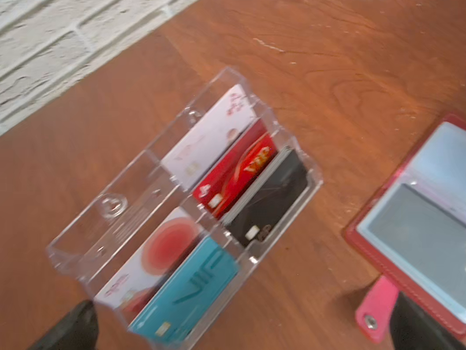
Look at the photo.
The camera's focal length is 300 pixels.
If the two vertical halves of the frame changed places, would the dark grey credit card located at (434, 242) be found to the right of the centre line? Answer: no
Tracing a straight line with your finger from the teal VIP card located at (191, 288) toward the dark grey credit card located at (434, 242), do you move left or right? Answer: right
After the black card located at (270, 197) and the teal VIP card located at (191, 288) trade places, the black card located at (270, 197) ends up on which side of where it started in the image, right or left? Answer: left
